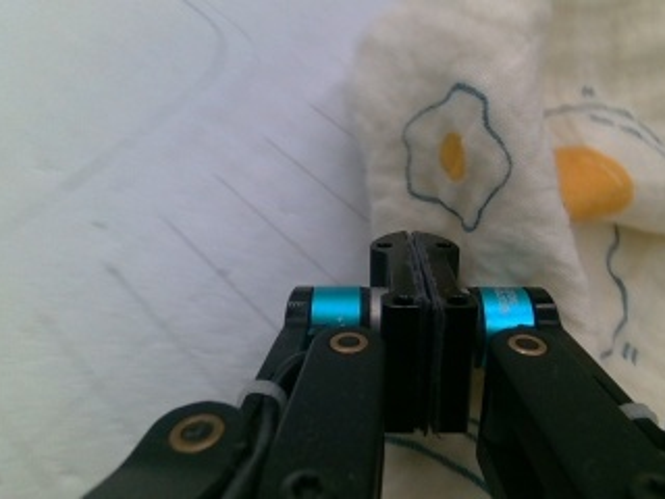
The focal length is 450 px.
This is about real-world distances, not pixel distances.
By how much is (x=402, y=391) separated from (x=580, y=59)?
11.3 centimetres

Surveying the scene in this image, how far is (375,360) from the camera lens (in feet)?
0.221

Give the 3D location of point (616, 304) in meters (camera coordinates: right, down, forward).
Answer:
(0.077, 0.015, 0.117)

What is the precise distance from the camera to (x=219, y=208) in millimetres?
136

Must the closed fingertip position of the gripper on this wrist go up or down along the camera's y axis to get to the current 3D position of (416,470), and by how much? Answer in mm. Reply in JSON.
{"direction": "down", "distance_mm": 42}

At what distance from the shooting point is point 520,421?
59mm

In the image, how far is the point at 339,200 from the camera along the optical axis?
0.135 meters

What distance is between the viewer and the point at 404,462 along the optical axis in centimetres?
10.2

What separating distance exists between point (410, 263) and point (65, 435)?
0.091m

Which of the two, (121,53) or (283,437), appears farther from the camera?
(121,53)

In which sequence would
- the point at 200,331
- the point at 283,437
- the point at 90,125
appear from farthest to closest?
the point at 90,125 > the point at 200,331 > the point at 283,437

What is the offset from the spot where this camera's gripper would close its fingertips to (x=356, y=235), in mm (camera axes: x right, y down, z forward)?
(-11, -11, 14)

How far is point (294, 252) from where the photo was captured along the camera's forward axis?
0.421 ft

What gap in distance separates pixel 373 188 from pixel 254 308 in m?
0.045

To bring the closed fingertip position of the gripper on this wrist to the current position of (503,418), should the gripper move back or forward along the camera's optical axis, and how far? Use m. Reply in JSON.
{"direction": "back", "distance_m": 0.047}

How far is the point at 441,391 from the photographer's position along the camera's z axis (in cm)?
7.7

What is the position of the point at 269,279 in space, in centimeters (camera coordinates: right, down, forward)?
(-1.7, 0.8, 12.5)

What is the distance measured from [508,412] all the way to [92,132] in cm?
14.7

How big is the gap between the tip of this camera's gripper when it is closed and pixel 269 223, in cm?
4.4

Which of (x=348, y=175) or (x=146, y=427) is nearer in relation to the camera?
(x=146, y=427)

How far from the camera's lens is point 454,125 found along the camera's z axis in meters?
0.103

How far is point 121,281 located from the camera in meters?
0.127

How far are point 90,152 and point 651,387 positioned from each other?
174 mm

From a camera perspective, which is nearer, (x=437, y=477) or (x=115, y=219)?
(x=437, y=477)

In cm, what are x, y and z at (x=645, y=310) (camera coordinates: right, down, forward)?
(8.5, 1.7, 11.6)

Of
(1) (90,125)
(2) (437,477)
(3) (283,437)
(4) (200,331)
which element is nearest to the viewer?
(3) (283,437)

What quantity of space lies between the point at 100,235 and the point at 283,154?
58mm
